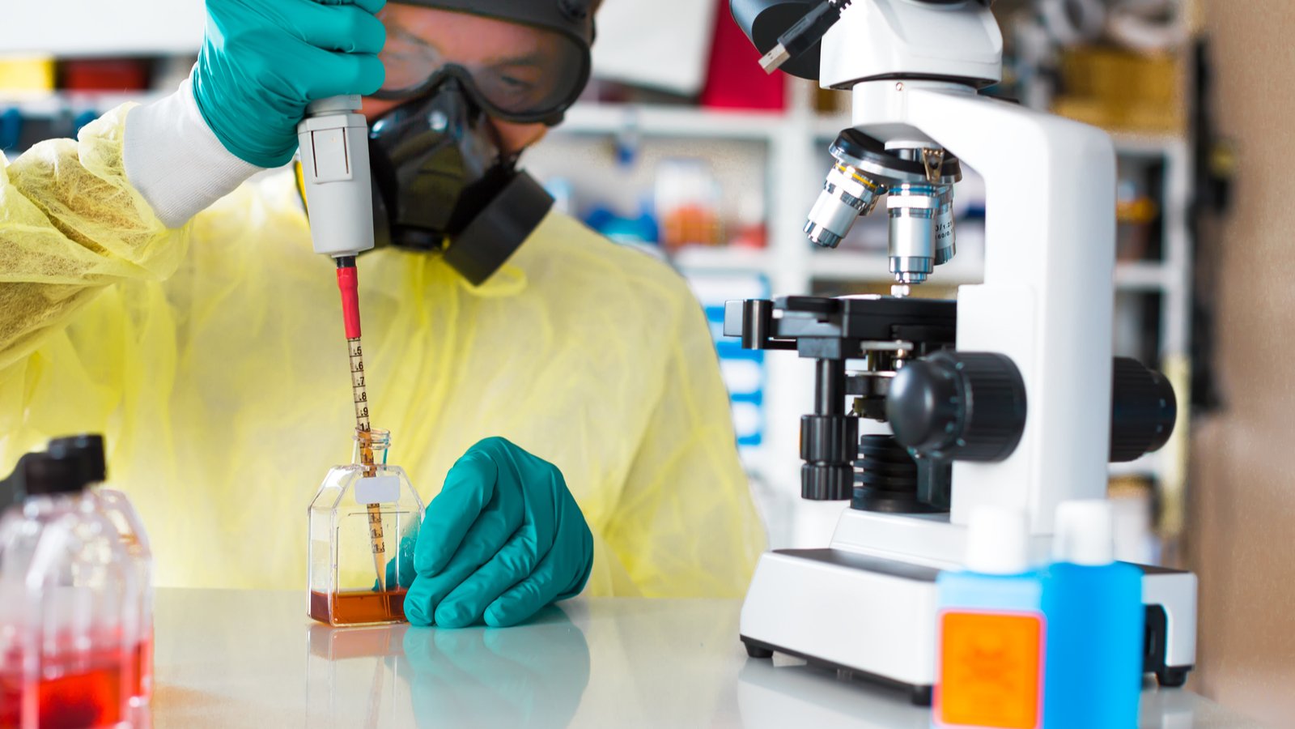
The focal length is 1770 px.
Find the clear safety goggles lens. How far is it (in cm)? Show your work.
Position in the image: (490, 75)
Endpoints: (384, 62), (583, 78)
Apparent size = sqrt((583 - 384)^2 + (78 - 62)^2) = 200 px
True size: about 11.3 cm
Distance = focal length * true size / apparent size = 1770 * 11.3 / 200 = 100.0 cm
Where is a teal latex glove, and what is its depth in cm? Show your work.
Position in the image: (498, 541)
Endpoints: (427, 624), (557, 468)
Apparent size = sqrt((557 - 427)^2 + (624 - 468)^2) = 203 px
True size: about 9.5 cm
Distance = focal length * true size / apparent size = 1770 * 9.5 / 203 = 82.8 cm
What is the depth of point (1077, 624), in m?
0.626
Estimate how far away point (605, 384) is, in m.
1.096
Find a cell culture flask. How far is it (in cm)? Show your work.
Position in the image: (363, 539)
Endpoints: (350, 624), (375, 429)
Apparent size = sqrt((375 - 350)^2 + (624 - 429)^2) = 197 px
True size: about 9.0 cm
Distance = focal length * true size / apparent size = 1770 * 9.0 / 197 = 80.9 cm
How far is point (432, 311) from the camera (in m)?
1.084
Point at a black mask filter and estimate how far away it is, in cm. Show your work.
Position in the image: (450, 185)
Endpoints: (395, 109), (504, 260)
Apparent size = sqrt((504 - 395)^2 + (260 - 109)^2) = 186 px
True size: about 10.4 cm
Distance = focal length * true size / apparent size = 1770 * 10.4 / 186 = 99.0 cm
